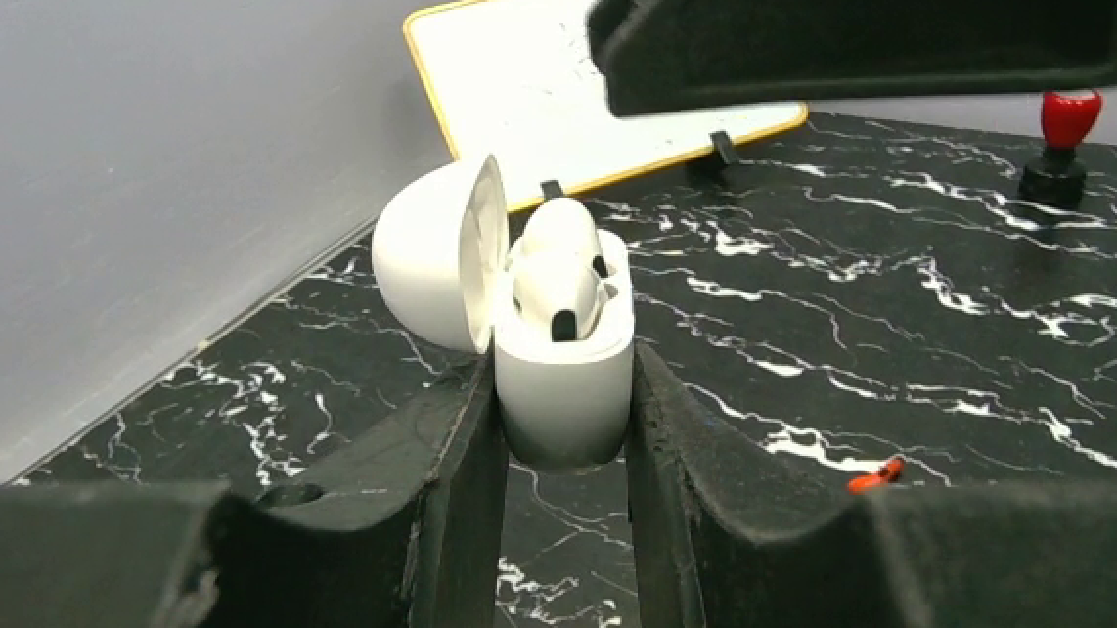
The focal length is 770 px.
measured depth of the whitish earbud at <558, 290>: 10.8 cm.
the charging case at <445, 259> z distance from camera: 10.4 cm.
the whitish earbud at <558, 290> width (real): 1.4 cm.
